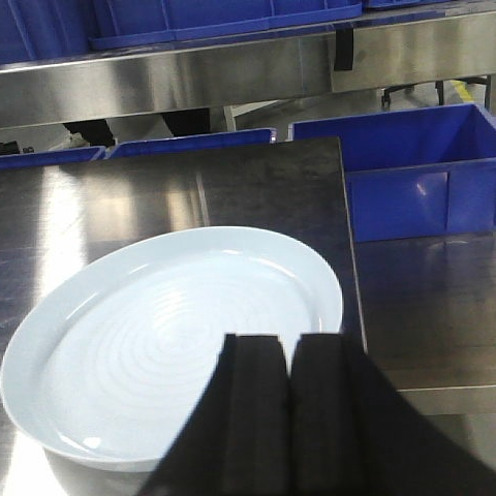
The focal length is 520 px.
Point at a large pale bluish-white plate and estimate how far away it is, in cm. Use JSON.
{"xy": [107, 366], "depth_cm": 29.2}
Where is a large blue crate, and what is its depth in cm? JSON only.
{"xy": [432, 171], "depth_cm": 103.4}
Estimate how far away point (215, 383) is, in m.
0.10
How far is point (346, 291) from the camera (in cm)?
31.7
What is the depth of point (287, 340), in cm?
28.3
